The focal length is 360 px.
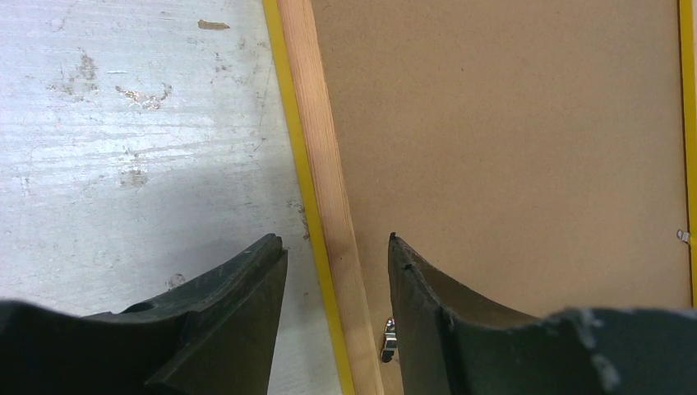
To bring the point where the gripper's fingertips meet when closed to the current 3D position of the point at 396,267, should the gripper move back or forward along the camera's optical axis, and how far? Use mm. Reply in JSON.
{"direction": "back", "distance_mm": 33}

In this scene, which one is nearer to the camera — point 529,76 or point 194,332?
point 194,332

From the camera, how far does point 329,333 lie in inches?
7.15

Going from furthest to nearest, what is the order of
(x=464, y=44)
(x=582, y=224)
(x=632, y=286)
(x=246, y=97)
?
(x=632, y=286), (x=582, y=224), (x=464, y=44), (x=246, y=97)

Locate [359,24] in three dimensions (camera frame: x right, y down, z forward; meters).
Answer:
(0.006, -0.087, 0.173)

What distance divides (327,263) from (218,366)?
0.328ft

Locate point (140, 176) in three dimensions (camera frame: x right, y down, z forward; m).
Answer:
(-0.083, -0.010, 0.142)

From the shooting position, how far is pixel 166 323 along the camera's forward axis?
5.5 centimetres

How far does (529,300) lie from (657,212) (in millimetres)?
156

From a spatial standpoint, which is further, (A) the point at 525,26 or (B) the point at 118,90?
(A) the point at 525,26

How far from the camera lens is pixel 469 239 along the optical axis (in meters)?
0.209

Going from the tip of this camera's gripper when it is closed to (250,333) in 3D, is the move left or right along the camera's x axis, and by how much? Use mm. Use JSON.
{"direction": "left", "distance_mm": 21}

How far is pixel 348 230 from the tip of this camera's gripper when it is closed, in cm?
2.2

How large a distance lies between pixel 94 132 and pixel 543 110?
0.246m

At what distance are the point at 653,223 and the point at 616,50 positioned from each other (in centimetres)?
14.3

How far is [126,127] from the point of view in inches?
5.49

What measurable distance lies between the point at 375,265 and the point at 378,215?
2.6cm

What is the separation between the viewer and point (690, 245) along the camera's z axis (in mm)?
312

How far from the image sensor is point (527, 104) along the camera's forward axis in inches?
8.73

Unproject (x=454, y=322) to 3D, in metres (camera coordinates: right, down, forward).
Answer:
(0.018, 0.020, 0.060)

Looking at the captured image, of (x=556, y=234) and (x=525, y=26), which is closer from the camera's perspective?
(x=525, y=26)

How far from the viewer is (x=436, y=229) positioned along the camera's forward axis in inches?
7.83

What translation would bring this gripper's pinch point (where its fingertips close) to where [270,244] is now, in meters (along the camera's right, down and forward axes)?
(-0.022, -0.002, -0.023)

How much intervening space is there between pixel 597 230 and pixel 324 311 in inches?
8.37

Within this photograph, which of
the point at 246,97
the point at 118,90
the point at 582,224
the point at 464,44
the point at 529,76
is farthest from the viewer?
the point at 582,224

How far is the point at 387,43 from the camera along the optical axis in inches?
7.04

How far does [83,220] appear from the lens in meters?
0.135
